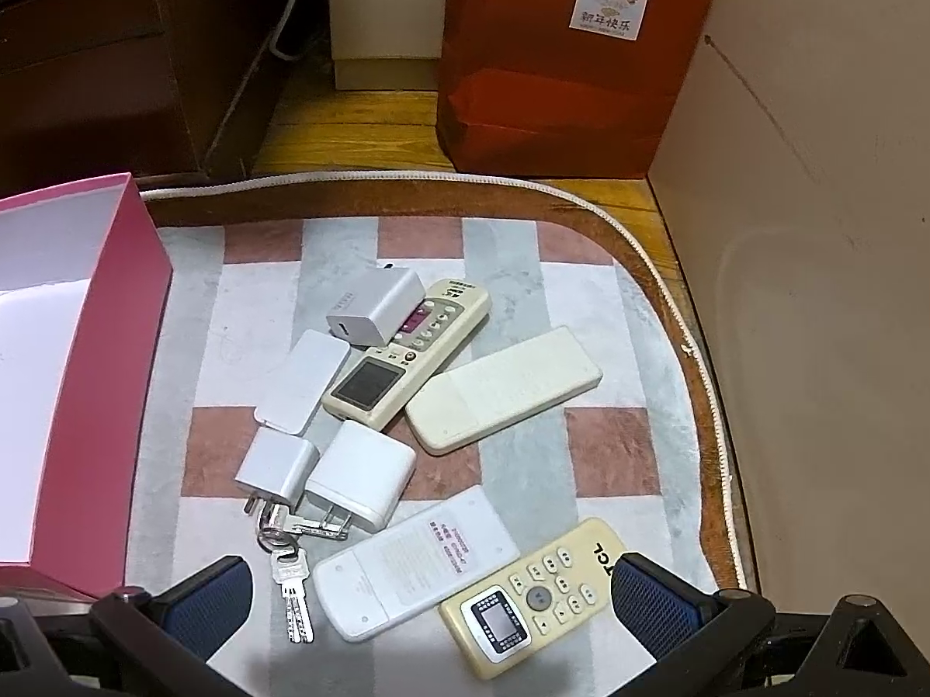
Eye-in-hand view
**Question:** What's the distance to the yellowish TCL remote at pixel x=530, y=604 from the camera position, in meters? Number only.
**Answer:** 0.328

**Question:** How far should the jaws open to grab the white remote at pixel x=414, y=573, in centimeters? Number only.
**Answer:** 5.5

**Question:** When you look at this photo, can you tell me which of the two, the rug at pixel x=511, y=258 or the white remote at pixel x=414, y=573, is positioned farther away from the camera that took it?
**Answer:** rug

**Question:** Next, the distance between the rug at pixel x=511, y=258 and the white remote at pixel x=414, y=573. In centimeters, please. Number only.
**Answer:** 27.1

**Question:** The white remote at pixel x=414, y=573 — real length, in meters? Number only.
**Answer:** 0.120

